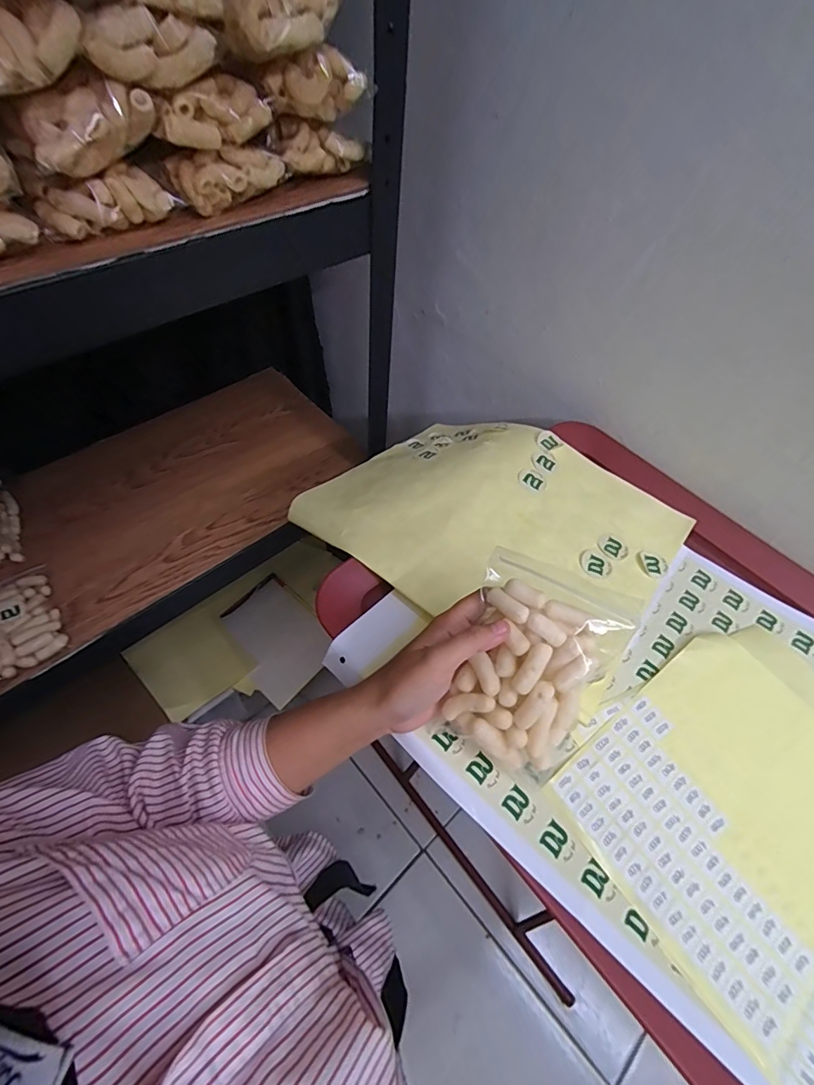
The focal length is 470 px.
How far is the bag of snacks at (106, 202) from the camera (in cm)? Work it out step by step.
Endpoints: (37, 221), (167, 190)
Actual size ≈ 8.8 cm
Size in the image = sqrt((167 - 37)^2 + (221 - 190)^2) = 134 px
Distance from the camera = focal length * actual size / size in the image = 470 * 8.8 / 134 = 30.9 cm
